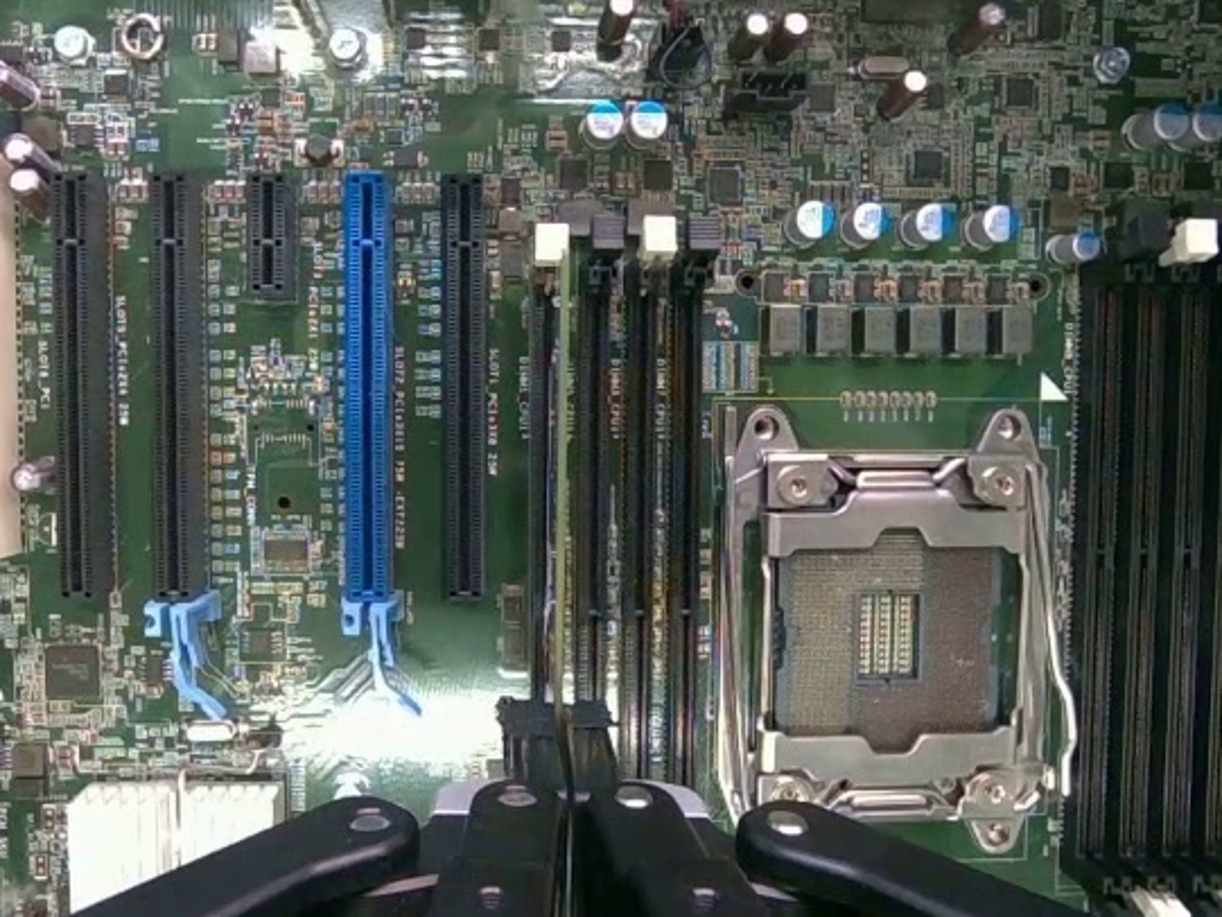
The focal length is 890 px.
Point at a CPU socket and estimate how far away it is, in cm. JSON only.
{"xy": [895, 622], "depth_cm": 19.9}
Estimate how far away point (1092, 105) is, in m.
0.199
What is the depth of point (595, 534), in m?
0.197
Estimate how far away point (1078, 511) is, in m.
0.202
